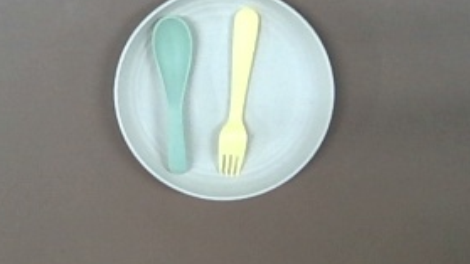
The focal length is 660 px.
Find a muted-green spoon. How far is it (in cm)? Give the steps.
Position in the image: (172, 42)
Edge pixels: (169, 17), (188, 169)
Apparent size = sqrt((188 - 169)**2 + (169 - 17)**2) = 153 px
True size ~ 14.3 cm
Depth = focal length * true size / apparent size = 660 * 14.3 / 153 = 61.7 cm
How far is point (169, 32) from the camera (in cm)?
59.5
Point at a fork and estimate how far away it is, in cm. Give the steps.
Position in the image: (248, 22)
Edge pixels: (229, 175), (248, 7)
Apparent size = sqrt((248 - 229)**2 + (175 - 7)**2) = 169 px
True size ~ 16.0 cm
Depth = focal length * true size / apparent size = 660 * 16.0 / 169 = 62.5 cm
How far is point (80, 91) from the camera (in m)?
0.615
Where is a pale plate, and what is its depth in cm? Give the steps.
Position in the image: (292, 89)
Edge pixels: (115, 93), (334, 93)
Apparent size = 334 - 115 = 219 px
True size ~ 20.1 cm
Depth = focal length * true size / apparent size = 660 * 20.1 / 219 = 60.6 cm
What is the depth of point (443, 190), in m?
0.630
